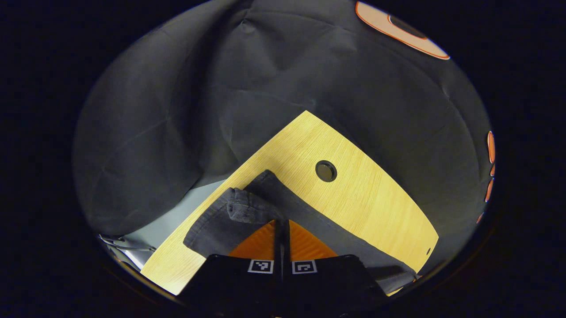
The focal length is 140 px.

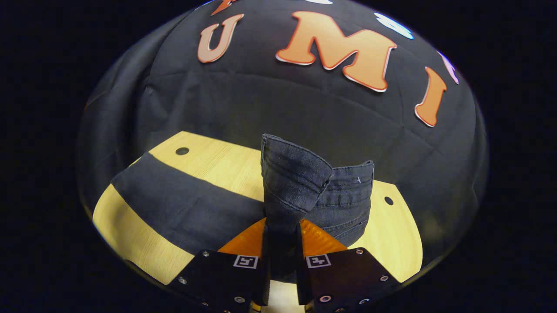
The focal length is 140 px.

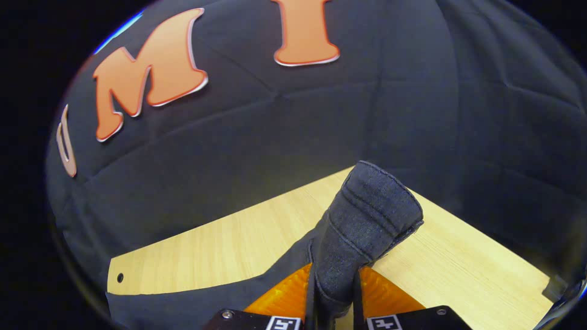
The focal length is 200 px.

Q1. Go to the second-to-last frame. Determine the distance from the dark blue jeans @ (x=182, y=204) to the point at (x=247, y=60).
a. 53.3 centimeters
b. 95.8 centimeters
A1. a.

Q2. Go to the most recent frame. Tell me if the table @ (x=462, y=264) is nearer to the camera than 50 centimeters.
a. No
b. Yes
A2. b.

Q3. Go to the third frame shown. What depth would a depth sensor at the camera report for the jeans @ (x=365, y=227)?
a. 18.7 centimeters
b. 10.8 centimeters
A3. b.

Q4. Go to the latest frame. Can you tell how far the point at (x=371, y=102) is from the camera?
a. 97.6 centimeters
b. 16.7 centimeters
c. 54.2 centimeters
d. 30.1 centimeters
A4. c.

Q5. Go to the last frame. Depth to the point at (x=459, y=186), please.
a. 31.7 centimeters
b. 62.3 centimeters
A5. b.

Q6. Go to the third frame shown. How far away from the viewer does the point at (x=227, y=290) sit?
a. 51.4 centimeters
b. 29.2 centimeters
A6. b.

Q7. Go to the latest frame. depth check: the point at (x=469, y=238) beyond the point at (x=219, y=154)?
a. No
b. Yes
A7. a.

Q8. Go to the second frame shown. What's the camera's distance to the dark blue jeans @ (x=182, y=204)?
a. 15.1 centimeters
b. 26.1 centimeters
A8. b.

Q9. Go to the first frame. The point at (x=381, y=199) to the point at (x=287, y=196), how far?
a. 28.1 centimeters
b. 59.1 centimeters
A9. a.

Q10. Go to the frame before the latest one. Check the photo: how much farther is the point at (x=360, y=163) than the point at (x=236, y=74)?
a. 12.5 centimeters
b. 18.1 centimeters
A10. a.

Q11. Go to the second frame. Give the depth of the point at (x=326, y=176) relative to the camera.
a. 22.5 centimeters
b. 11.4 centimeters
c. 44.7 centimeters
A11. b.

